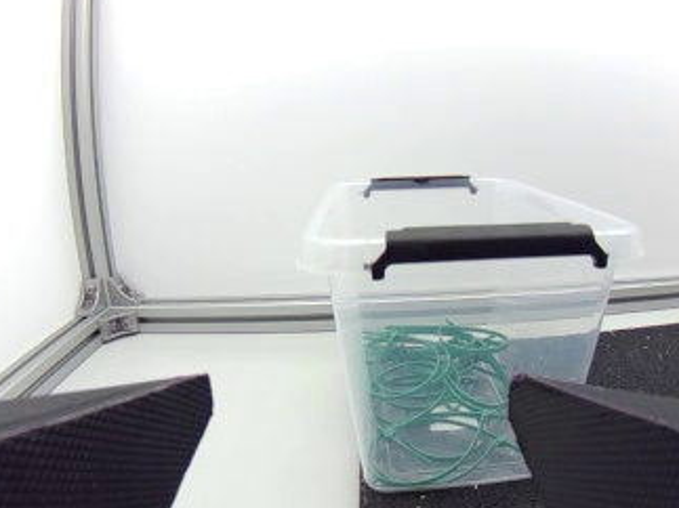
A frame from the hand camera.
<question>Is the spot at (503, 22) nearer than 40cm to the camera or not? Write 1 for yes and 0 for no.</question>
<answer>0</answer>
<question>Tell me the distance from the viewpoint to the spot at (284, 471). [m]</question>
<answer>0.334m from the camera.</answer>
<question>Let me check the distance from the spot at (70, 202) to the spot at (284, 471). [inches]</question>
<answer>About 18.4in, straight-line.</answer>
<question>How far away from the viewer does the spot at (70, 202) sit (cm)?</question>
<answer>I'd say 57.5cm.</answer>
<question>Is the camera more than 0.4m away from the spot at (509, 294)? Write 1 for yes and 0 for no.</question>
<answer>0</answer>
